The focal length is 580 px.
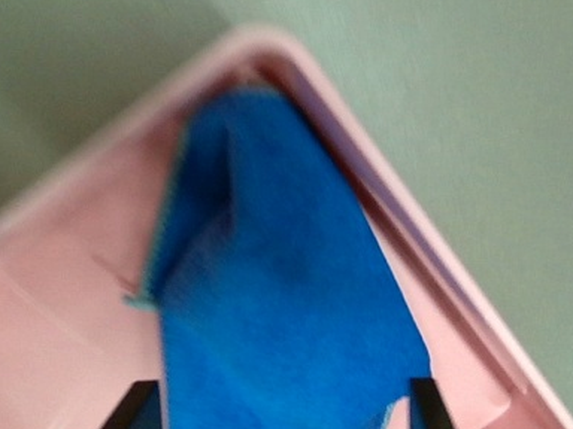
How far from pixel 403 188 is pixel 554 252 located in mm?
82

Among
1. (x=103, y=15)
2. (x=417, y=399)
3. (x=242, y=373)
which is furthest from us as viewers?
(x=242, y=373)

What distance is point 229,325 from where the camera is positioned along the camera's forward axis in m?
0.238

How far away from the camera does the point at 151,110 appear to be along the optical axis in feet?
0.754

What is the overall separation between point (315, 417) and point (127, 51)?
170 millimetres

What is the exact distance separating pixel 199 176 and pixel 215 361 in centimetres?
7.8

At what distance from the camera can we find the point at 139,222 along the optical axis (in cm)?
24.2

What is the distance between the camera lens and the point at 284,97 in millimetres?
226

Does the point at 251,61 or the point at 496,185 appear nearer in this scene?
the point at 251,61

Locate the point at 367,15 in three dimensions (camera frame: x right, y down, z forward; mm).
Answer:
(32, -79, 224)

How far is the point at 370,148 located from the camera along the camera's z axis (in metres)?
0.236

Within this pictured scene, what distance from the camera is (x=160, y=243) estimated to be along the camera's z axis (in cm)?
23.9

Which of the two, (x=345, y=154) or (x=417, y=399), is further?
(x=345, y=154)

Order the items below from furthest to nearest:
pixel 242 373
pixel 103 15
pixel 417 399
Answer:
pixel 242 373
pixel 103 15
pixel 417 399

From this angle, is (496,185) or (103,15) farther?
(496,185)

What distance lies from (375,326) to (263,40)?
0.125 metres

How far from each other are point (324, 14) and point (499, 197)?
110 millimetres

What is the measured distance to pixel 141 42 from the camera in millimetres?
221

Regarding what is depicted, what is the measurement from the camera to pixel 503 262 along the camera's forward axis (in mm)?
261

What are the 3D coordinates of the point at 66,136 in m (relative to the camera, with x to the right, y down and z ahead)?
(-0.085, -0.031, 0.229)

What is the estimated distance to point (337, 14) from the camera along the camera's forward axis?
8.79 inches

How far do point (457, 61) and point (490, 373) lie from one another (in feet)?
0.499

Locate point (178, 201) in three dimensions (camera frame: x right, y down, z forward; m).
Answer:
(-0.042, -0.005, 0.232)
